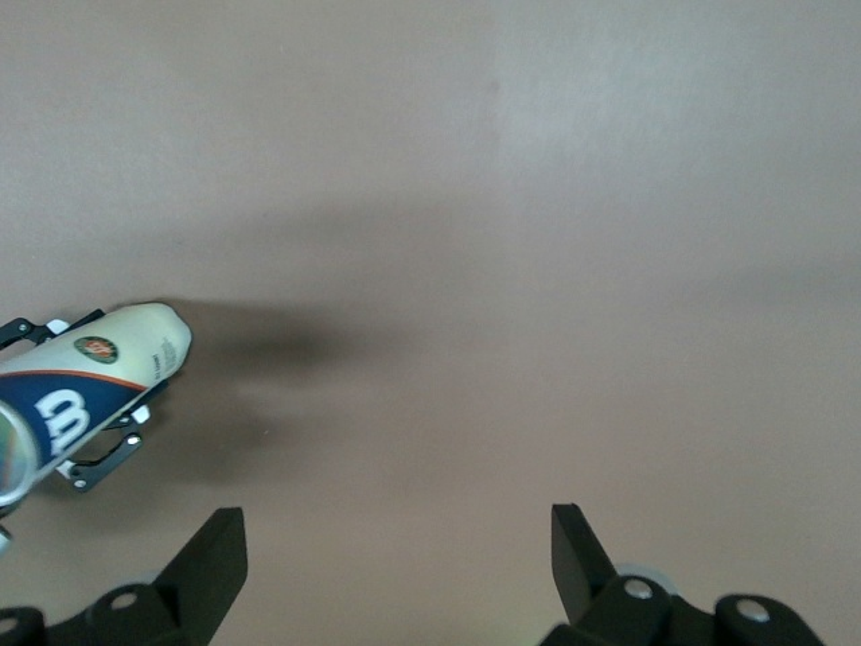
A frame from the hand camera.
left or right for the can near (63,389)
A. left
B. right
A
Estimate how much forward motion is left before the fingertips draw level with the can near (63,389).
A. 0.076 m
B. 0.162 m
B
